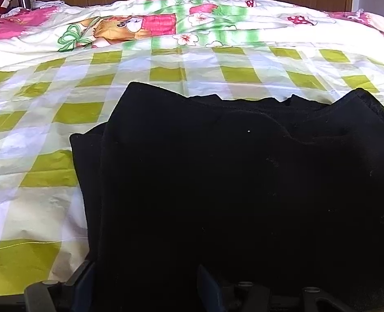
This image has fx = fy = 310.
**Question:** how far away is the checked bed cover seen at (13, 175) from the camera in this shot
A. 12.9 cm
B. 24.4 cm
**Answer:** B. 24.4 cm

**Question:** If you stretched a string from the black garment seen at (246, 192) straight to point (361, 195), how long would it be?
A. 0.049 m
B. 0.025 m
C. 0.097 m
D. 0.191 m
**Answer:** C. 0.097 m

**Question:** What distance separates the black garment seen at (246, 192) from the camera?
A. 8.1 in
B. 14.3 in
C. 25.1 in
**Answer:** A. 8.1 in

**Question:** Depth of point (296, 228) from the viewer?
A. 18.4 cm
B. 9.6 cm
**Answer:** A. 18.4 cm

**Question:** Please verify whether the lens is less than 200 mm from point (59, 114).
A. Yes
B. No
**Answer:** B. No

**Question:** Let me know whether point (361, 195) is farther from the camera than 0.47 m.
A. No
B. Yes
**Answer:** A. No

